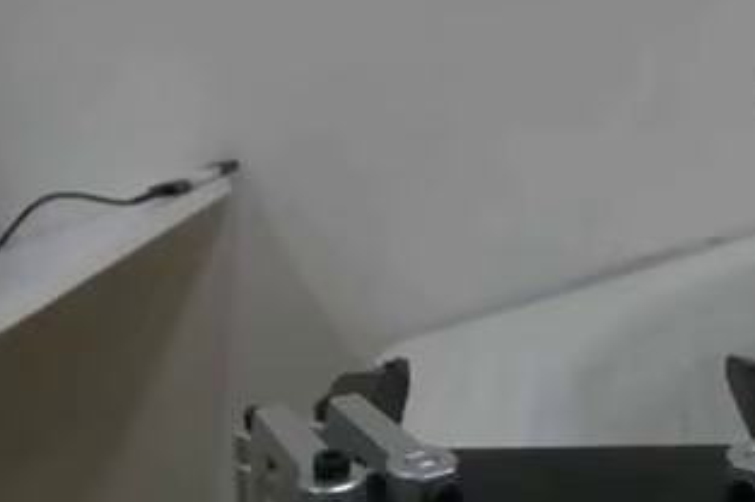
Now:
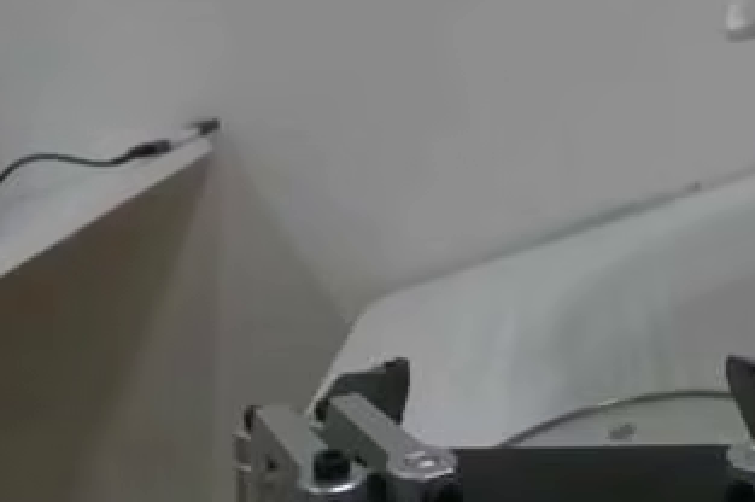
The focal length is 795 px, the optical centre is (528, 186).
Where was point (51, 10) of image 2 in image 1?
[78, 48]
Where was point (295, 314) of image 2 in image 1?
[307, 358]
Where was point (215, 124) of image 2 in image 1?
[235, 164]
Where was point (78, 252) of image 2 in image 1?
[92, 288]
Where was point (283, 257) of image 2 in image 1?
[298, 299]
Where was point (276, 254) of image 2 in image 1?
[290, 296]
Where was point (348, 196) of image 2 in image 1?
[366, 240]
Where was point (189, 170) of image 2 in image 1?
[207, 211]
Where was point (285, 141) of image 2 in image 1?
[305, 183]
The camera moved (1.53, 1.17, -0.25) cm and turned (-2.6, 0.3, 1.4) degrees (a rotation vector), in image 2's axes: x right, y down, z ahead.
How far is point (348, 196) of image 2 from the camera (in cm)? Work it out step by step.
In image 1: (366, 240)
Lens distortion: small
Corrected for the turn = (366, 240) rotated by (2.6, -0.3, -1.4) degrees = (363, 208)
Shift in x = 363 - 348 = 15 px
Pixels from centre = 363 - 528 = -165 px
Depth = (focal length × move right - pixels from centre × move ahead) / shift = (795 × 1.53 - (-165) × (-0.25)) / 15 = (1216.35 - 41.25) / 15 = 1175.1 / 15 = 78.3 cm
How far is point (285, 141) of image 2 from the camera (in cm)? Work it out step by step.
In image 1: (305, 183)
Lens distortion: small
Corrected for the turn = (305, 183) rotated by (2.6, -0.3, -1.4) degrees = (300, 152)
Shift in x = 300 - 285 = 15 px
Pixels from centre = 300 - 528 = -228 px
Depth = (focal length × move right - pixels from centre × move ahead) / shift = (795 × 1.53 - (-228) × (-0.25)) / 15 = (1216.35 - 57) / 15 = 1159.35 / 15 = 77.3 cm
